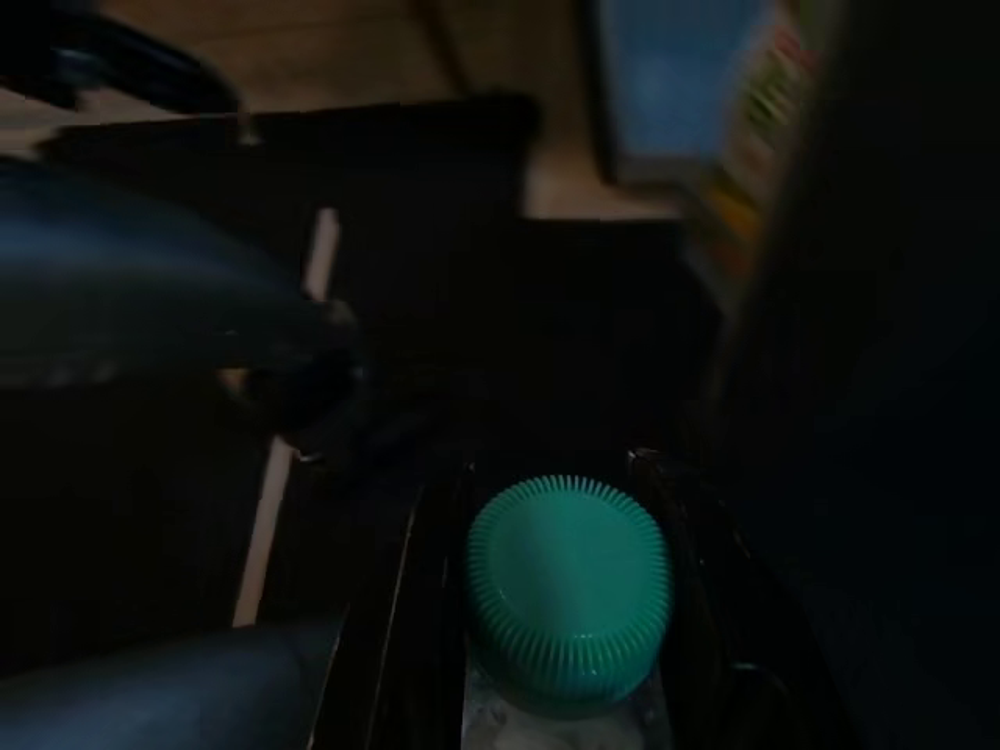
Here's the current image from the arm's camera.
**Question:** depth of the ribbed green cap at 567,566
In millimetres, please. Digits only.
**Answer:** 77

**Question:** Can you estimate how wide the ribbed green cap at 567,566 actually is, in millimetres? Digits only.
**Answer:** 25

